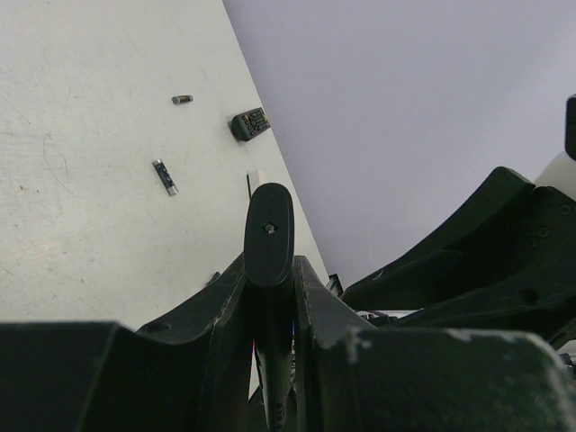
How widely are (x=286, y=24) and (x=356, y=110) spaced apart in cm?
25.5

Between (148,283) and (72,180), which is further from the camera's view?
(148,283)

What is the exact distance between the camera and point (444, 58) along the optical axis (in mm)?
711

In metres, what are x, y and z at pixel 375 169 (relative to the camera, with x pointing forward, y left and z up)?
(0.785, -0.199, 0.112)

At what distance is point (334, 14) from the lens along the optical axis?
0.763m

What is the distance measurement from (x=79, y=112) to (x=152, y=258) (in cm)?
15.0

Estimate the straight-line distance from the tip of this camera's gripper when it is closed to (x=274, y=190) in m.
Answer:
0.047

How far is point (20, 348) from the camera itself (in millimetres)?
33

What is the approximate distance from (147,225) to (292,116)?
1.813 feet

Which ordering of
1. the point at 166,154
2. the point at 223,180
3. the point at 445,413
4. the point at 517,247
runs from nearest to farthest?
1. the point at 445,413
2. the point at 517,247
3. the point at 166,154
4. the point at 223,180

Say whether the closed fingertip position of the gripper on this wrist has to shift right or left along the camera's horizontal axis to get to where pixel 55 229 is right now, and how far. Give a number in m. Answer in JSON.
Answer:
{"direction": "left", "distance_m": 0.169}

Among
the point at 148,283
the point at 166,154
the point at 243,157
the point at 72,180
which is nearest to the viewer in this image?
the point at 72,180

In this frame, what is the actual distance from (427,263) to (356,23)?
713mm

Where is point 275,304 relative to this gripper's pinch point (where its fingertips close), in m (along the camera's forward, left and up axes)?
(-0.053, -0.002, -0.006)

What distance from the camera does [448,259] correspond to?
0.658ft

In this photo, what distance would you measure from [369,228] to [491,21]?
473 millimetres

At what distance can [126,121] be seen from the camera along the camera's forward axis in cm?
37.6

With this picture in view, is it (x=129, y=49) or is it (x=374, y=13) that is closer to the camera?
(x=129, y=49)

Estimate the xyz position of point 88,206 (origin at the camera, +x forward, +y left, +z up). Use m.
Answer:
(0.297, 0.167, 0.011)

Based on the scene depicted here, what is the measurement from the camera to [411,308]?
0.219m

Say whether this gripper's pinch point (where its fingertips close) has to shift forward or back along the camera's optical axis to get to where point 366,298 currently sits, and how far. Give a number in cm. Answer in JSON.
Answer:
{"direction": "forward", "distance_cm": 5.3}

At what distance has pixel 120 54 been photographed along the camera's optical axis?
1.320ft

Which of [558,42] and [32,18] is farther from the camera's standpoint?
[558,42]

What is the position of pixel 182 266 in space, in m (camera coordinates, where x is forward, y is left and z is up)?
(0.379, 0.111, -0.050)

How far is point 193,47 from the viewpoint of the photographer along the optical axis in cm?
58.2

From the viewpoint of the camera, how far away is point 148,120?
41.0 cm

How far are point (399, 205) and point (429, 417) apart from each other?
2.595ft
